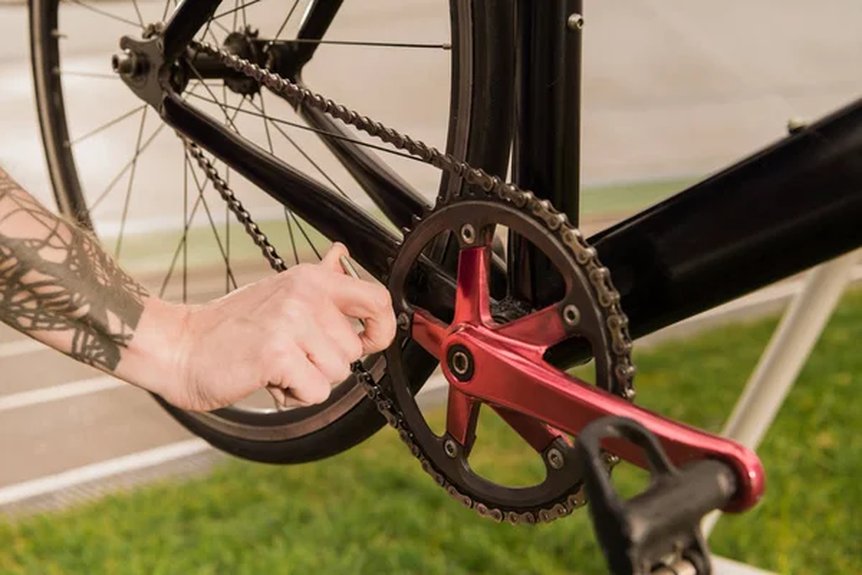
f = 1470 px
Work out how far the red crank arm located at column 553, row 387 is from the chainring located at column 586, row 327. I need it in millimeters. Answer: Around 39 mm.
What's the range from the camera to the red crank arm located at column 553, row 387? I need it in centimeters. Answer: Around 82.2 cm.
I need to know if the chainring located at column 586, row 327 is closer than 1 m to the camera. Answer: Yes.
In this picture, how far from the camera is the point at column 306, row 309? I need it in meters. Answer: Around 0.815 m.
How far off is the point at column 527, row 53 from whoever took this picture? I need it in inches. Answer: Around 34.7 in.
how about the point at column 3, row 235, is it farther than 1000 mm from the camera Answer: No.
